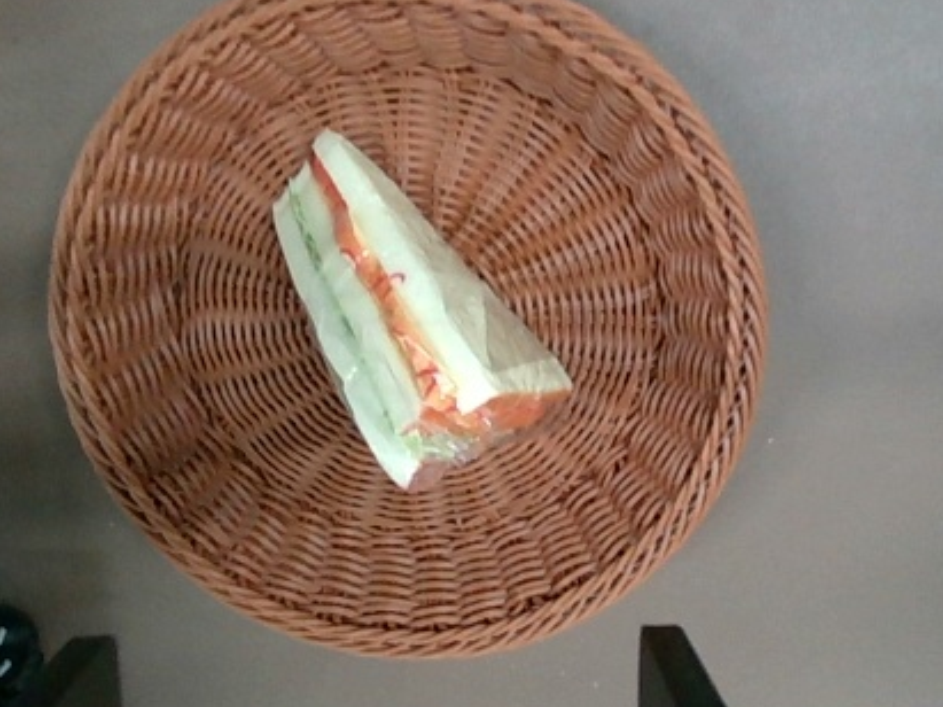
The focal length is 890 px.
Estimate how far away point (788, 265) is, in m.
0.408
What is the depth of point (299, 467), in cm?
42.3
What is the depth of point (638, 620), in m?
0.450
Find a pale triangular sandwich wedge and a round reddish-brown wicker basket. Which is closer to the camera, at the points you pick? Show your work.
Pale triangular sandwich wedge: at (411, 311), depth: about 30.7 cm
Round reddish-brown wicker basket: at (659, 453), depth: about 39.4 cm
Comparison: 30.7 < 39.4
Closer to the camera: pale triangular sandwich wedge
